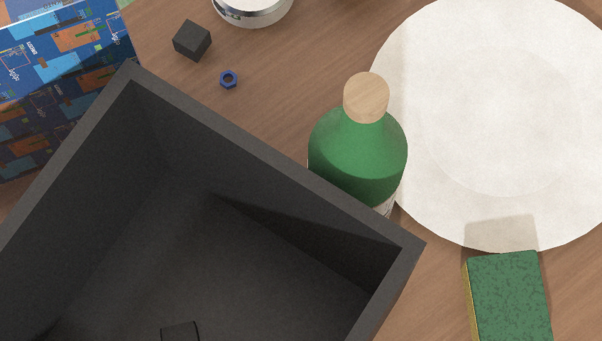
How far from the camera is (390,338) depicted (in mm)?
896

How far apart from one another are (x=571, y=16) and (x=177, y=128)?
0.426 meters

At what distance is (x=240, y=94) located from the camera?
96.7 centimetres

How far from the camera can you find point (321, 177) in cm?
74.3

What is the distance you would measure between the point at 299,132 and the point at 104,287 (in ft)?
0.766

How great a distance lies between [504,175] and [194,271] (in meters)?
0.303

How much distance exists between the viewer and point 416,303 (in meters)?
0.905

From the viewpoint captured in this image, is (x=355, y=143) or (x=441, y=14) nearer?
(x=355, y=143)

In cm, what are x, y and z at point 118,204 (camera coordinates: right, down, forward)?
(-16.0, 3.0, 87.0)

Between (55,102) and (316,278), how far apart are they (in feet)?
0.923

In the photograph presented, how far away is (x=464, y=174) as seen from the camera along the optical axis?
36.89 inches

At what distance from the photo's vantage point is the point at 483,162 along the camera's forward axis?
3.086 ft

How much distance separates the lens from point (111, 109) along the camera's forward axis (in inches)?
28.93

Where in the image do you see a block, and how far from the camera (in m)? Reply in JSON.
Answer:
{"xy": [192, 40], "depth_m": 0.955}

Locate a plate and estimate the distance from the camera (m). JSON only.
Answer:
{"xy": [498, 121], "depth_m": 0.953}

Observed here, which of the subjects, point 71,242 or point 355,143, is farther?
point 71,242

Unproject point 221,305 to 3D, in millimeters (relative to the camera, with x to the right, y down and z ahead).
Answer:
(-72, 123, 902)

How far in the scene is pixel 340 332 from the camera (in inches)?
35.23
